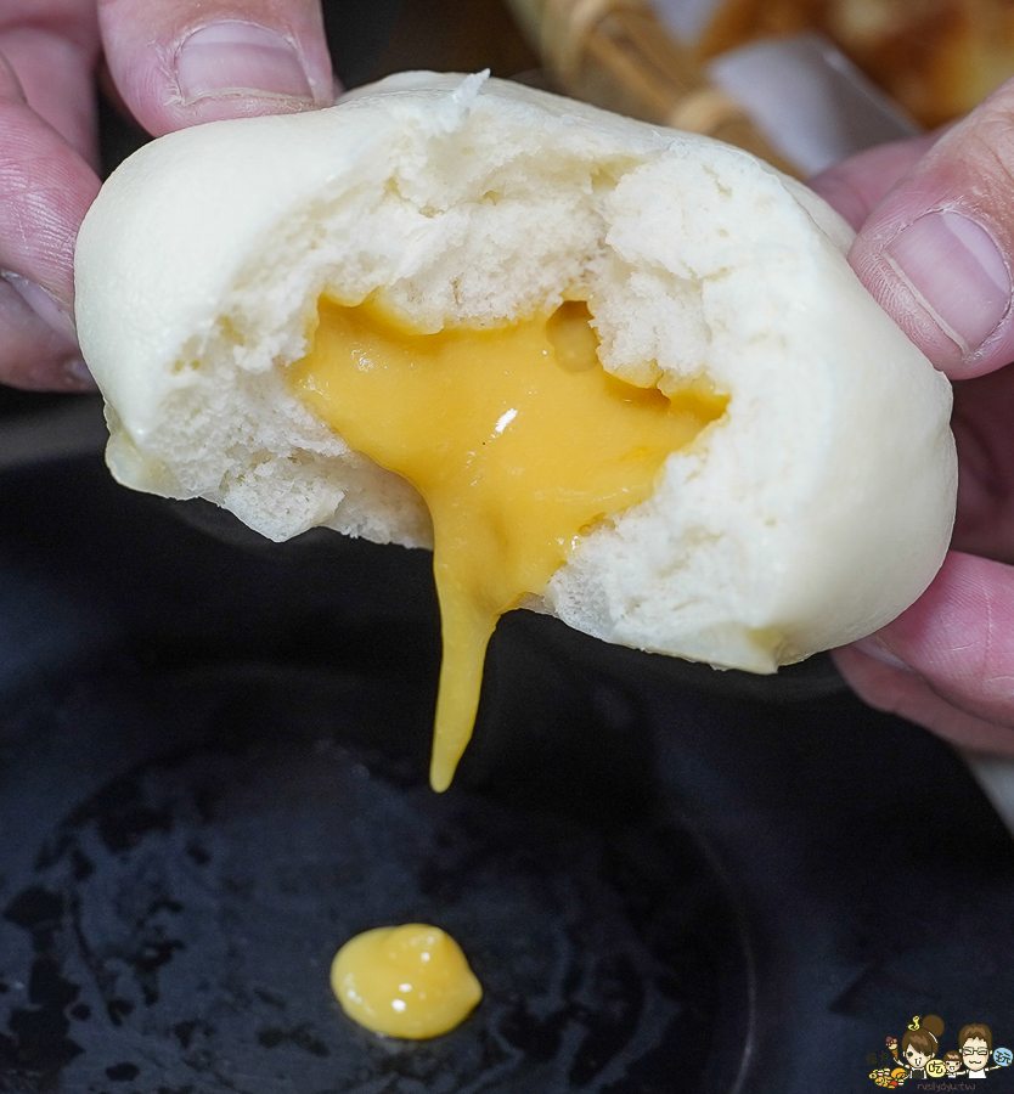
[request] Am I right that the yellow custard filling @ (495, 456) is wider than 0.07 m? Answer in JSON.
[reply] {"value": false}
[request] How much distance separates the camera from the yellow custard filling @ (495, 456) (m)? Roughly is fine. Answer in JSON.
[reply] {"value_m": 0.17}
